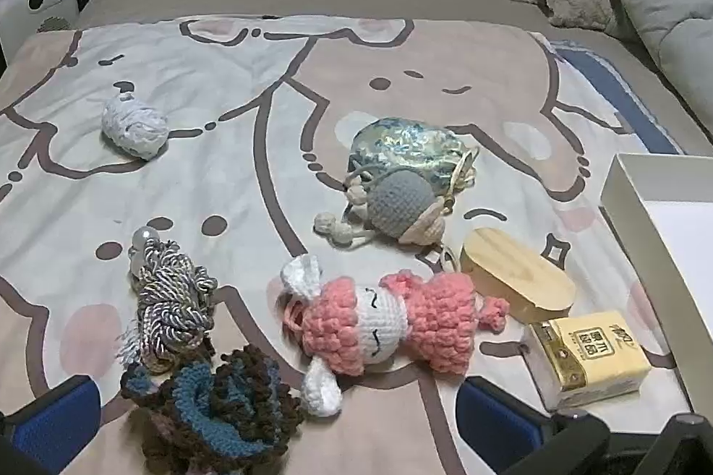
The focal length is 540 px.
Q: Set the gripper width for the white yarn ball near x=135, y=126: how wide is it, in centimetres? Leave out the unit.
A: 4.7
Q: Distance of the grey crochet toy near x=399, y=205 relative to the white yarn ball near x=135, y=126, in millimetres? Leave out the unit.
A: 238
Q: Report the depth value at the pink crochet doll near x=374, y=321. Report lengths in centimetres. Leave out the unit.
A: 28.9
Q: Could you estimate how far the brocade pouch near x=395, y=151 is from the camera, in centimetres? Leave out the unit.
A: 42.8
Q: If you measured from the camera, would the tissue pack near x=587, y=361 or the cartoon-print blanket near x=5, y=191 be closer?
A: tissue pack
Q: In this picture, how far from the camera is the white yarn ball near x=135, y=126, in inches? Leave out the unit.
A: 17.8
